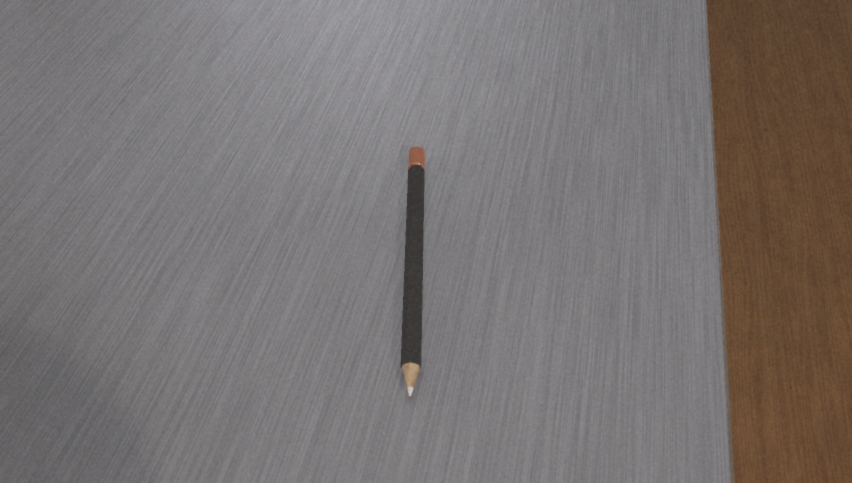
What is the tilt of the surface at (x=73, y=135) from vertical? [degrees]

90 deg.

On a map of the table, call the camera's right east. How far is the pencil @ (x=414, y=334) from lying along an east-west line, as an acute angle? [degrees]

89 deg.

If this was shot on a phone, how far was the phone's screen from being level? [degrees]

39 deg.

